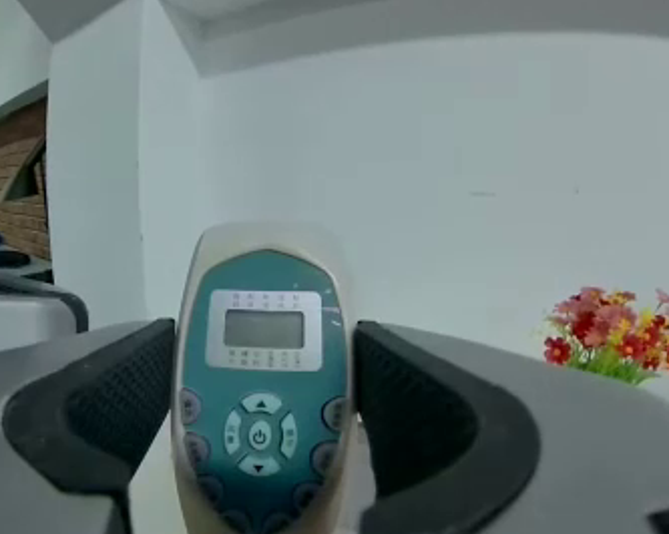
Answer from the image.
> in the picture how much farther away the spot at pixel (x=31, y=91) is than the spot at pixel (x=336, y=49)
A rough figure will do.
9 cm.
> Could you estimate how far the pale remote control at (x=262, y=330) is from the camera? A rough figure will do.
9 cm from the camera.
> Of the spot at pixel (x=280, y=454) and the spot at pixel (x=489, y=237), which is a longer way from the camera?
The spot at pixel (x=489, y=237) is deeper.
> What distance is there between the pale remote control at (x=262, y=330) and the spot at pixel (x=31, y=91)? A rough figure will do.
Around 125 cm, point to point.
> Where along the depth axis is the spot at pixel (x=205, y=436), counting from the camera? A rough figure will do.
Looks like 8 cm.
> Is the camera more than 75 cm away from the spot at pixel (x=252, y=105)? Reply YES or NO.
NO.
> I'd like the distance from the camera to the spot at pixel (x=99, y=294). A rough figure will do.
57 cm or so.
